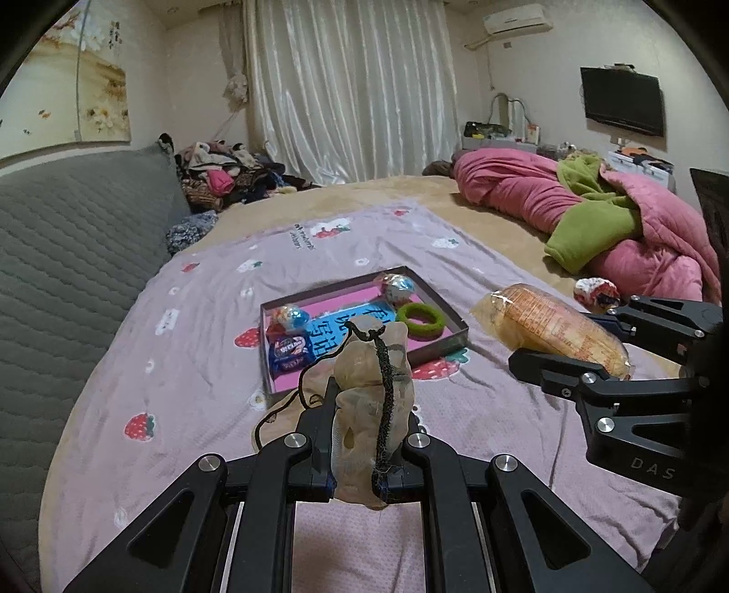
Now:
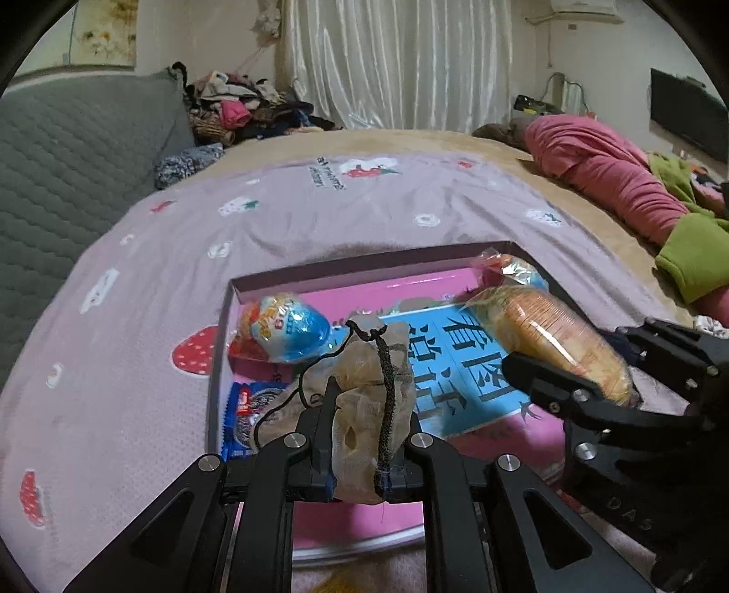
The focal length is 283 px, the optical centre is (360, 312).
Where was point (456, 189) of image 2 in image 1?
[385, 237]
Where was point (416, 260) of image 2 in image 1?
[351, 284]
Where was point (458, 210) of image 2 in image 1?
[381, 253]
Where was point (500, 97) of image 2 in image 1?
[449, 128]
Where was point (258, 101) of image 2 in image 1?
[238, 168]
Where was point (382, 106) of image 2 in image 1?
[345, 157]
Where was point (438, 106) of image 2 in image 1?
[394, 148]
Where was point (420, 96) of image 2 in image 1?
[377, 142]
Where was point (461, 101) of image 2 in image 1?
[415, 140]
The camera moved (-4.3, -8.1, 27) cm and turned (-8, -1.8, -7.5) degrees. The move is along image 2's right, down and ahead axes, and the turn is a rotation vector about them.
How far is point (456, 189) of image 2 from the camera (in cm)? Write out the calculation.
In image 1: (385, 237)
Lens distortion: too large to triangulate
Estimated depth ≈ 44.3 cm
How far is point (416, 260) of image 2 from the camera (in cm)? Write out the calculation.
In image 1: (351, 284)
Lens distortion: small
With the camera's turn undone = (351, 284) rotated by (8, 1.8, 7.5) degrees = (366, 243)
Parallax in x = 366 - 416 = -50 px
Pixels from centre = 366 - 360 = 6 px
Depth = (focal length * move right - pixels from centre * move ahead) / parallax = (283 * (-4.3) - 6 * 27) / (-50) = (-1216.9 - 162) / (-50) = -1378.9 / (-50) = 27.6 cm
